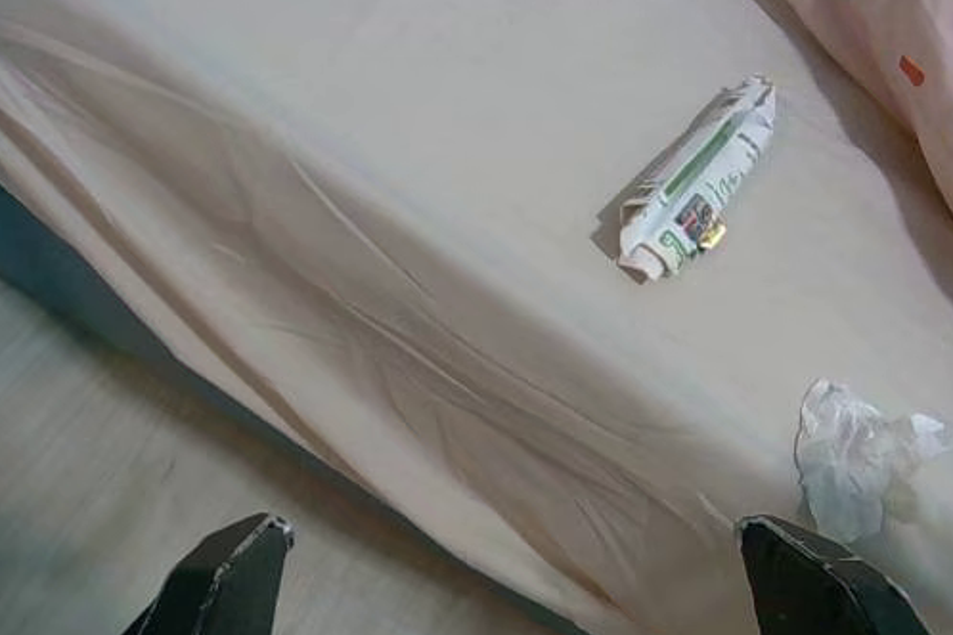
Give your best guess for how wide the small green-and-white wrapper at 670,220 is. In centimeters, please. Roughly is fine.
4 cm
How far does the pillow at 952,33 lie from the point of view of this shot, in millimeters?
390 mm
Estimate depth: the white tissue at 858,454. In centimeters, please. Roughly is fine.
36 cm
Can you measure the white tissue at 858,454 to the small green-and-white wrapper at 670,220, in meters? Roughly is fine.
0.14 m
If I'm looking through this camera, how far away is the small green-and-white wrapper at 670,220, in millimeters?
380 mm
